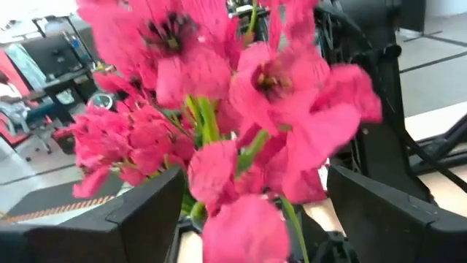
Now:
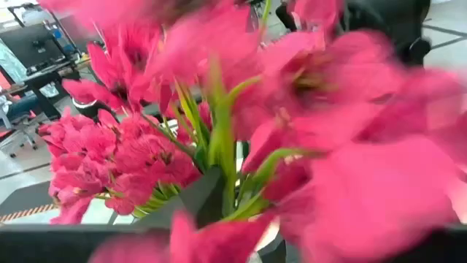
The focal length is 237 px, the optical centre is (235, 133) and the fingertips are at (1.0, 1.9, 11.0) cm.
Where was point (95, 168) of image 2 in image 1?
[115, 139]
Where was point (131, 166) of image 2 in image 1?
[144, 143]
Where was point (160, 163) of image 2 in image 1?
[167, 141]
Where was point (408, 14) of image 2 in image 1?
[381, 22]
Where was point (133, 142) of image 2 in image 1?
[146, 124]
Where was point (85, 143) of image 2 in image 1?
[105, 125]
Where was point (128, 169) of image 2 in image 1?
[141, 144]
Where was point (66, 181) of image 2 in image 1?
[91, 151]
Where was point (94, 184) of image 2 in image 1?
[114, 151]
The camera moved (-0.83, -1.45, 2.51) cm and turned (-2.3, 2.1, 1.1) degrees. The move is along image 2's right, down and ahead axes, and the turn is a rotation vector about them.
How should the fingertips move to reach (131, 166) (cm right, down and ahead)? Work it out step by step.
Match in image 1: (144, 143)
Lens distortion: small
Corrected for the turn = (144, 143) rotated by (2.3, -2.1, -1.1) degrees = (134, 135)
Disparity in y = 135 − 166 = -31 px
Pixels from centre = 135 − 133 = 2 px
Depth = (focal length × move down − pixels from centre × move ahead) ÷ disparity = (237 × (-1.45) − 2 × 2.51) ÷ (-31) = (-343.65 − 5.02) ÷ (-31) = -348.67 ÷ (-31) = 11.2 cm
Right of the camera = (x − centre x) × depth ÷ focal length = (131 − 235) × 11.2 ÷ 237 = -4.9 cm
Down from the camera = (y − centre y) × depth ÷ focal length = (166 − 133) × 11.2 ÷ 237 = 1.6 cm
From the fingertips = (right, down, depth) − fingertips = (-4.9, 1.6, 11.2) − (1.0, 1.9, 11.0) = (-5.9, -0.3, 0.2) cm
Between the fingers? no
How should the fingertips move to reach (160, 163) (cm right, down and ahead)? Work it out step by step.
Match in image 1: (167, 141)
Lens distortion: small
Corrected for the turn = (167, 141) rotated by (2.3, -2.1, -1.1) degrees = (158, 133)
Disparity in y = 133 − 163 = -30 px
Pixels from centre = 133 − 133 = 0 px
Depth = (focal length × move down − pixels from centre × move ahead) ÷ disparity = (237 × (-1.45) − 0 × 2.51) ÷ (-30) = (-343.65 − 0) ÷ (-30) = -343.65 ÷ (-30) = 11.5 cm
Right of the camera = (x − centre x) × depth ÷ focal length = (160 − 235) × 11.5 ÷ 237 = -3.6 cm
Down from the camera = (y − centre y) × depth ÷ focal length = (163 − 133) × 11.5 ÷ 237 = 1.5 cm
From the fingertips = (right, down, depth) − fingertips = (-3.6, 1.5, 11.5) − (1.0, 1.9, 11.0) = (-4.6, -0.4, 0.5) cm
Between the fingers? maybe
